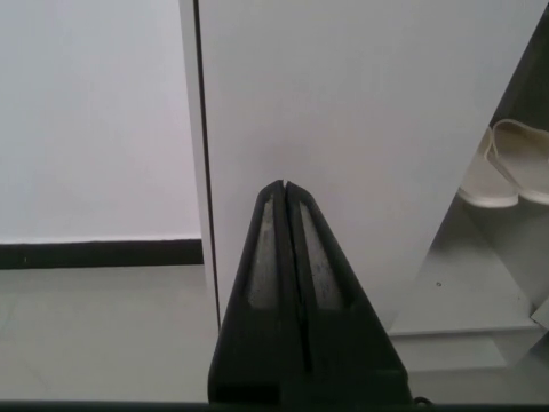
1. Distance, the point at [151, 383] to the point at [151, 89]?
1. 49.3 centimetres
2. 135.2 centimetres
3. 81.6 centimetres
1.
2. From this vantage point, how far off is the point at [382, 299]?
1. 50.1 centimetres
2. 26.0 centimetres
1.
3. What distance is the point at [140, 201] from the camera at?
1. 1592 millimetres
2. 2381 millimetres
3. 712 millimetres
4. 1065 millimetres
3.
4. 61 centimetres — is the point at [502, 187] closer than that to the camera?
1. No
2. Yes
2.
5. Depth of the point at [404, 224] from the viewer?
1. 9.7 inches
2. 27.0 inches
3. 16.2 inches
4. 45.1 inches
3.
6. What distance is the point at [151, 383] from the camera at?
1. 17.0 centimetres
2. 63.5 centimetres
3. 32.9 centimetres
2.
